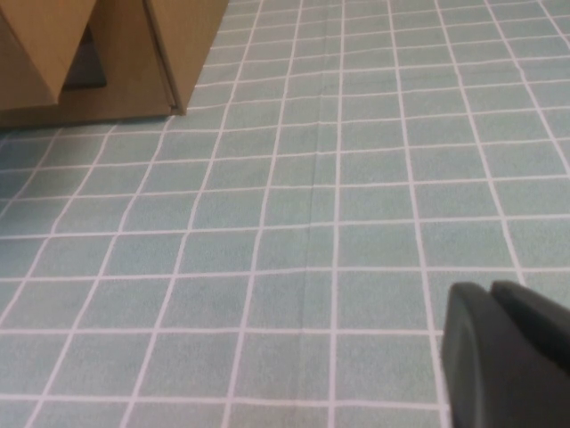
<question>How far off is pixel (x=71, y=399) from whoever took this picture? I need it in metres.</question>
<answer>0.239 m.</answer>
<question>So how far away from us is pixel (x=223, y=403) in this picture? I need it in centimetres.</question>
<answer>22.8 cm.</answer>
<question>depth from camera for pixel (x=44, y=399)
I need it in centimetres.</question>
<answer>24.1 cm.</answer>
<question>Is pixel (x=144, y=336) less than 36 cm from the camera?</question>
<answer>Yes.</answer>
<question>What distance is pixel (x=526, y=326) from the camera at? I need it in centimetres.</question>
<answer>8.4 cm.</answer>
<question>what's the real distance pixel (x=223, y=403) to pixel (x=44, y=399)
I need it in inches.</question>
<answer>3.2 in.</answer>
